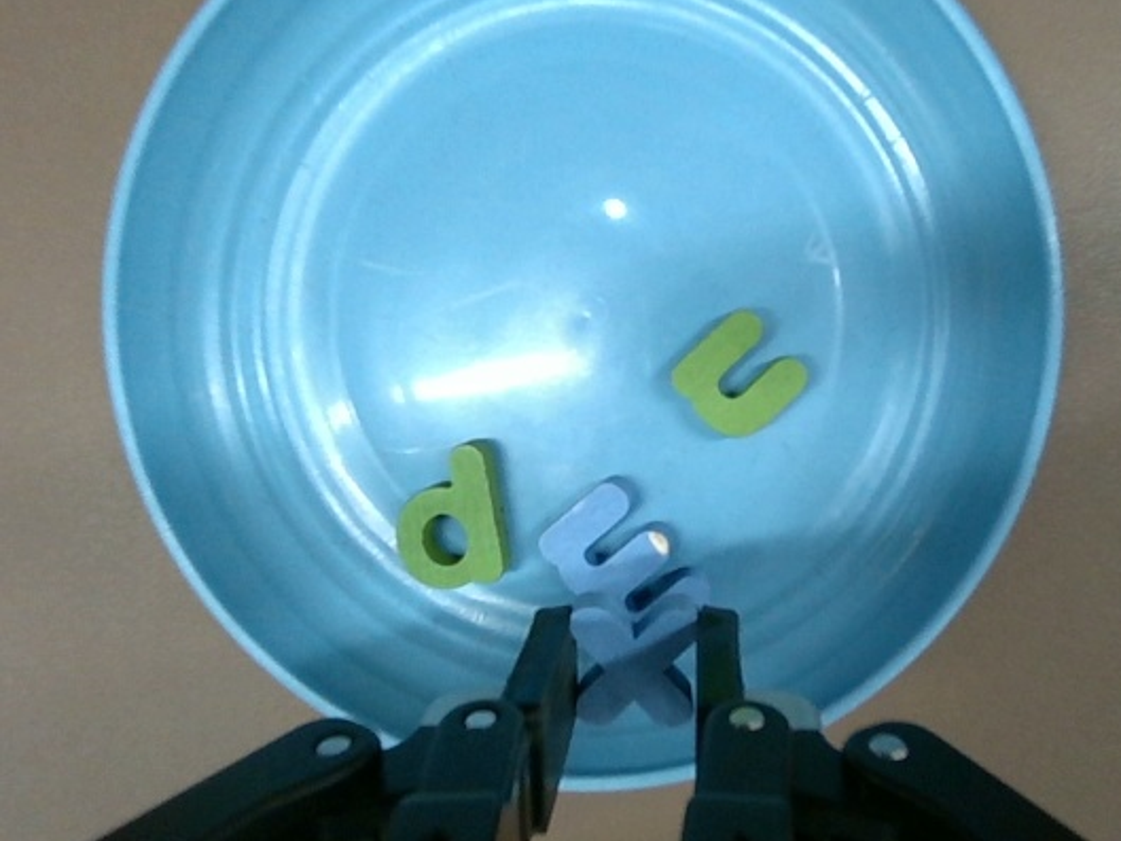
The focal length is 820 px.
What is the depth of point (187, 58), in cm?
17.0
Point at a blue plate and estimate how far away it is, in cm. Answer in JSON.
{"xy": [505, 123], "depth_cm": 18.9}
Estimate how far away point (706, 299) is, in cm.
18.9
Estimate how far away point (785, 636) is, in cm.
18.2
